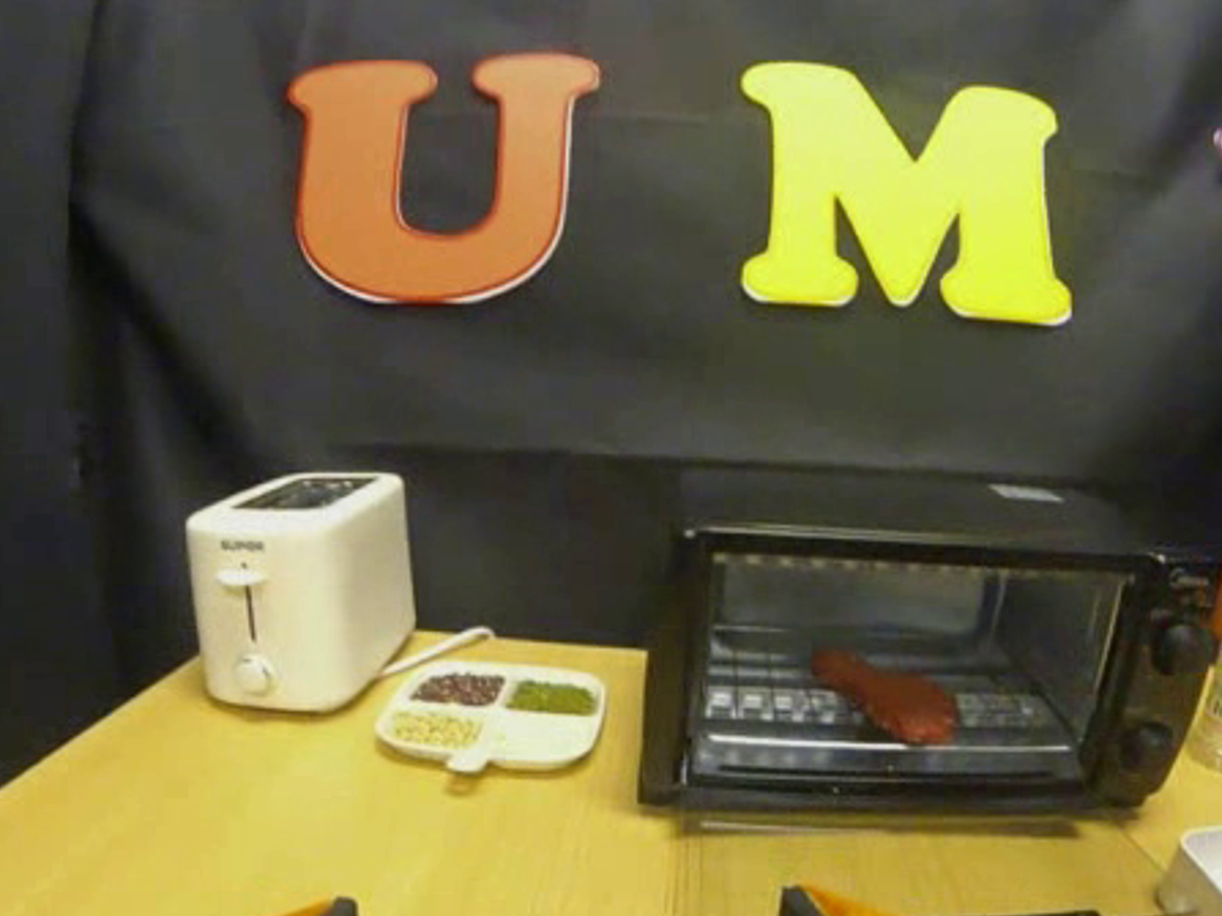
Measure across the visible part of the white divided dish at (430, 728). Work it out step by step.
True size: about 15.0 cm
Edge pixels: (378, 719), (602, 719)
Size in the image = 602 - 378 = 224 px
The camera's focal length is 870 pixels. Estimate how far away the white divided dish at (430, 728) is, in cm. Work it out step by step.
Distance from the camera = focal length * true size / size in the image = 870 * 15.0 / 224 = 58.3 cm
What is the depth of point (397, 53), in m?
0.737
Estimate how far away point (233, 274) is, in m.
0.761
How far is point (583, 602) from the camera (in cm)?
81.5
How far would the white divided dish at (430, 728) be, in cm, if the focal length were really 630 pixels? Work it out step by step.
Distance from the camera = focal length * true size / size in the image = 630 * 15.0 / 224 = 42.2 cm
